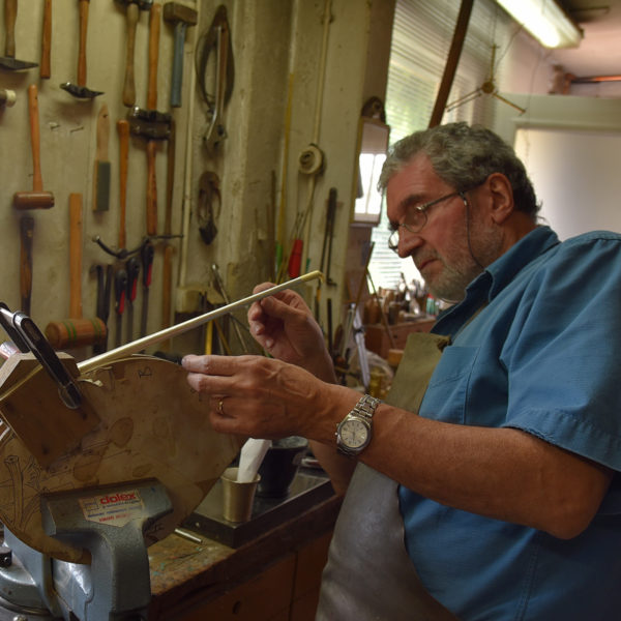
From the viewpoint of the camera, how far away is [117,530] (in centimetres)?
103

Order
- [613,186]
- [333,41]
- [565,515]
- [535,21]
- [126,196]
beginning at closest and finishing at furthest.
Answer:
1. [565,515]
2. [126,196]
3. [333,41]
4. [535,21]
5. [613,186]

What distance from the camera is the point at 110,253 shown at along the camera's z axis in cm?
212

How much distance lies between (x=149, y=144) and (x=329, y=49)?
3.44 feet

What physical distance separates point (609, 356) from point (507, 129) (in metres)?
4.34

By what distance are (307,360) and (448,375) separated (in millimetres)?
444

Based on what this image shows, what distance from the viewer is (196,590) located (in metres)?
1.53

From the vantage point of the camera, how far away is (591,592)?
1.04 m

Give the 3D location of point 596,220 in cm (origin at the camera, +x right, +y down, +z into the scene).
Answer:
(259, -81, 570)

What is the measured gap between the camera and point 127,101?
6.83 ft

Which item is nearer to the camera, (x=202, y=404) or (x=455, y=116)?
(x=202, y=404)

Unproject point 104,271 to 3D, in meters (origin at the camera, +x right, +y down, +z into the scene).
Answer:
(-0.71, -0.13, 2.16)

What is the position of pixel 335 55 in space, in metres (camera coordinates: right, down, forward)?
(0.11, -1.13, 2.80)

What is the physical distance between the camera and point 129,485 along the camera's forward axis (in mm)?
1090

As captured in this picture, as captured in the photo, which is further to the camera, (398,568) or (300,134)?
(300,134)

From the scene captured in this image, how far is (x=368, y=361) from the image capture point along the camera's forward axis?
335 centimetres

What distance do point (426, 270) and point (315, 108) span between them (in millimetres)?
1608

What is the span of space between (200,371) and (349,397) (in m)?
0.24

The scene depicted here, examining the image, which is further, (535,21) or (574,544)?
(535,21)

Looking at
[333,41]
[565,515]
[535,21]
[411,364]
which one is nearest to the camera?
[565,515]

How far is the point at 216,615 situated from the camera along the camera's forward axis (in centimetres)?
157

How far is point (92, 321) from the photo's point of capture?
2.02 m

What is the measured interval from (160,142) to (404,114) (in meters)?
2.32
